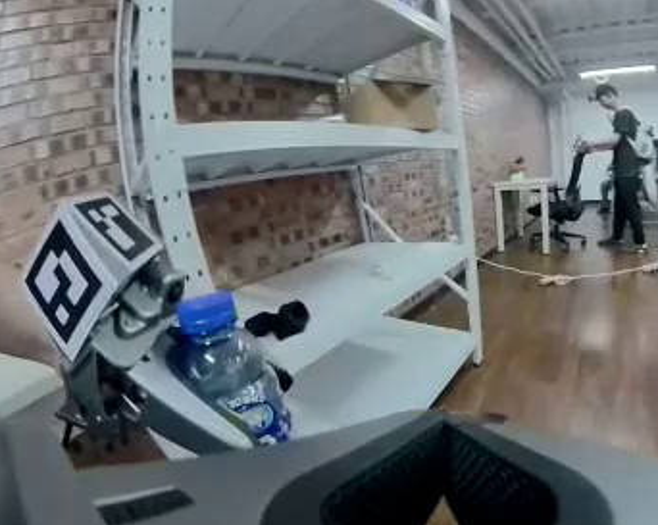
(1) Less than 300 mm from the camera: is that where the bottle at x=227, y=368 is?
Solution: Yes.
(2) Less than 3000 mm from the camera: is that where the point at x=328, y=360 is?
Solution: Yes.
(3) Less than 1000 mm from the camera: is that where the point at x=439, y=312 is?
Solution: No.
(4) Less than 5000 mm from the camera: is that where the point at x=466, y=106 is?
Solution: Yes.
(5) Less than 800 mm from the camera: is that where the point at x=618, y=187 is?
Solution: No.
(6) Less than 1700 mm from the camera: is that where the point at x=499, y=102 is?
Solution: No.
